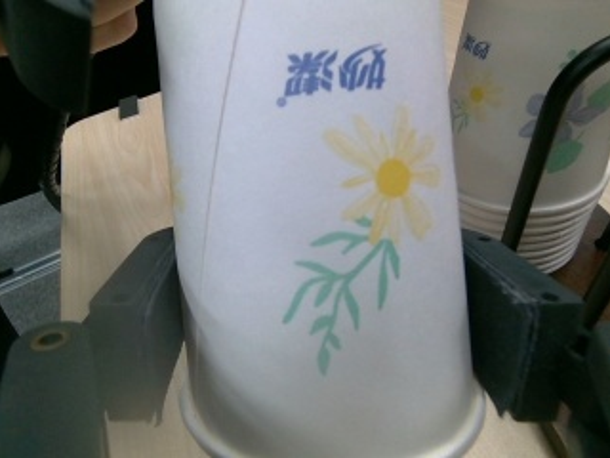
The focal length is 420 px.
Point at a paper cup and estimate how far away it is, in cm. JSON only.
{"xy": [309, 128], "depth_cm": 5.3}
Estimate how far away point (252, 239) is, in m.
0.056
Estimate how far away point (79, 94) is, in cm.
7.5
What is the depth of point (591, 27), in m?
0.123
